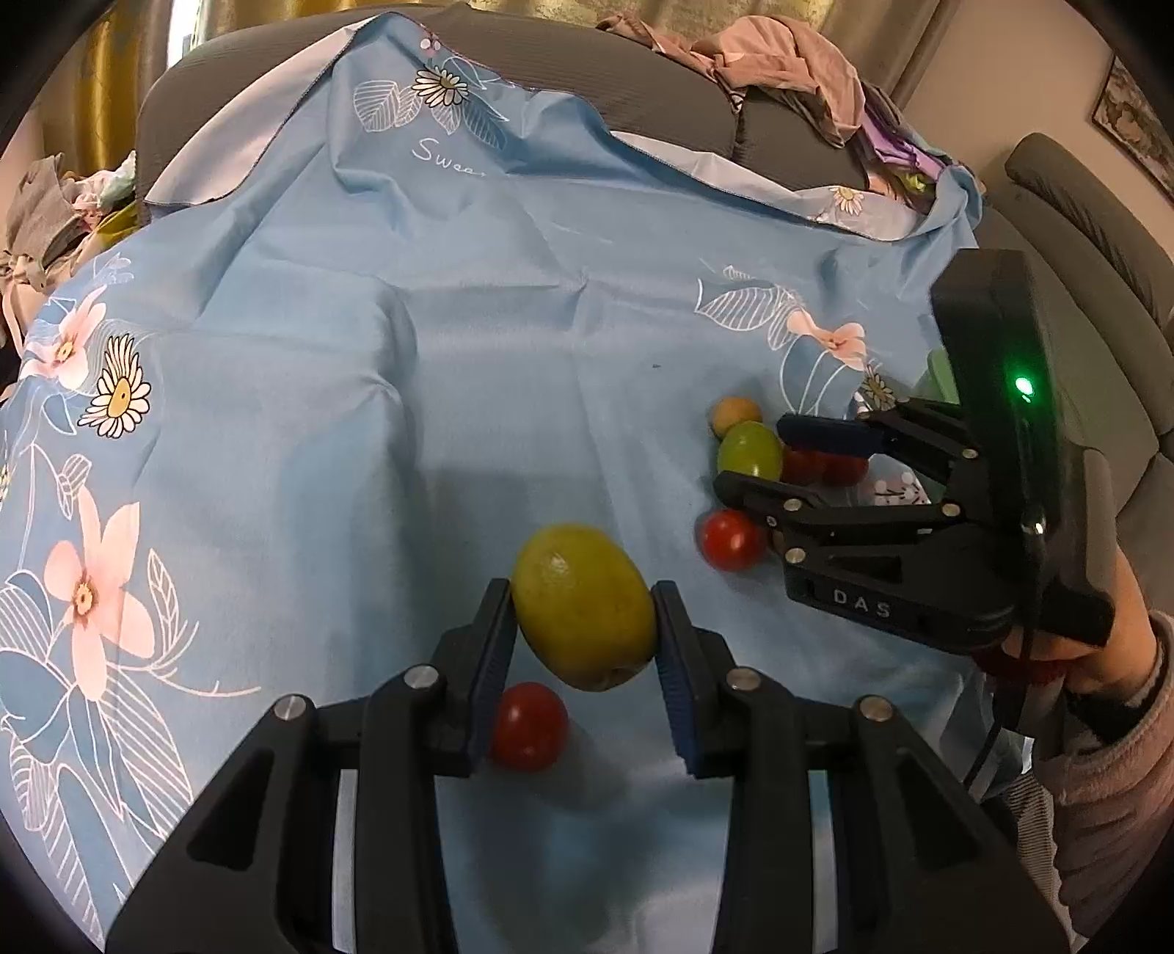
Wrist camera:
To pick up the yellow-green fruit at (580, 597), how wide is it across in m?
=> 0.032 m
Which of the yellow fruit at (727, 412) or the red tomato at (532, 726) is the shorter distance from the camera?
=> The red tomato
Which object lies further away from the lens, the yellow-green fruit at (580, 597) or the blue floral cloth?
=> The blue floral cloth
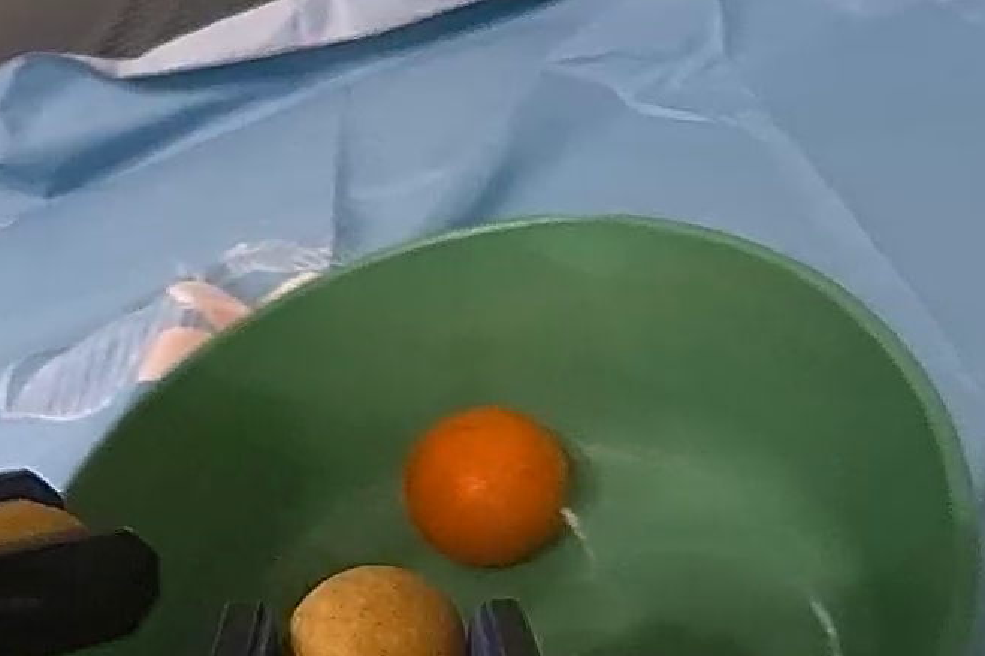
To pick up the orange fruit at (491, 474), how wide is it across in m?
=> 0.045 m
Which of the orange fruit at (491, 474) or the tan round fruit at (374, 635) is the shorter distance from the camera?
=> The tan round fruit
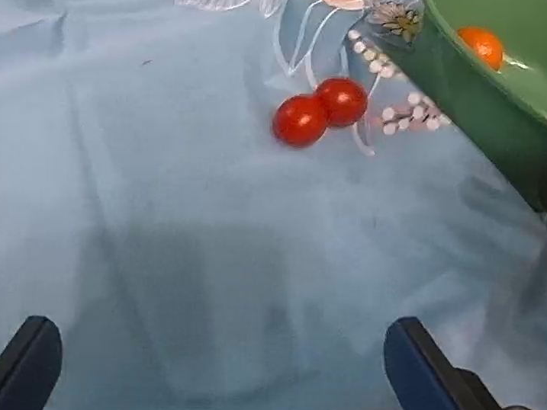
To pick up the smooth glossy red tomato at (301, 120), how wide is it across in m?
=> 0.031 m
